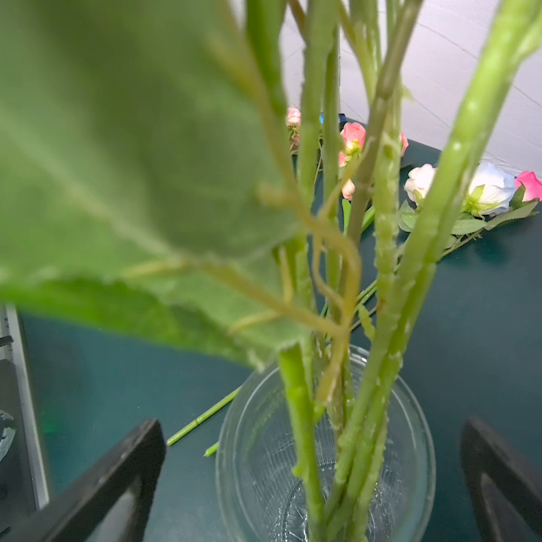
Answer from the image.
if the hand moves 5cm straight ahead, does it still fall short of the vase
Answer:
yes
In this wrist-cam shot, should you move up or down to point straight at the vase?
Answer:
down
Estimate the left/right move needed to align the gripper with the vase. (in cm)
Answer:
left: 3.8
